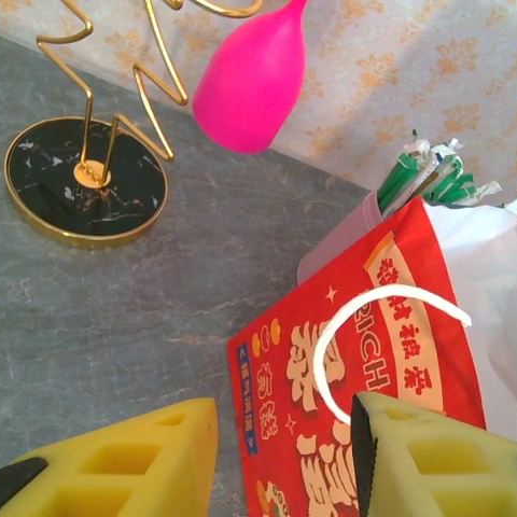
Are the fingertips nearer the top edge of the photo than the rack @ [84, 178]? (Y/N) N
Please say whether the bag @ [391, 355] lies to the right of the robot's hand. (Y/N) Y
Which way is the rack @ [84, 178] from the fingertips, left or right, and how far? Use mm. 203 mm left
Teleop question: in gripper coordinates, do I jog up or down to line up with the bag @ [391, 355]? down
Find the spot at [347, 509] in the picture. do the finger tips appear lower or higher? higher
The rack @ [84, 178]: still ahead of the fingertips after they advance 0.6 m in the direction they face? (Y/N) N
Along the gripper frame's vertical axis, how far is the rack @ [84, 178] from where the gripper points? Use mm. 40 mm down
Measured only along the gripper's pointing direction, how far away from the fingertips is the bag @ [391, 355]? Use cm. 12.0 cm
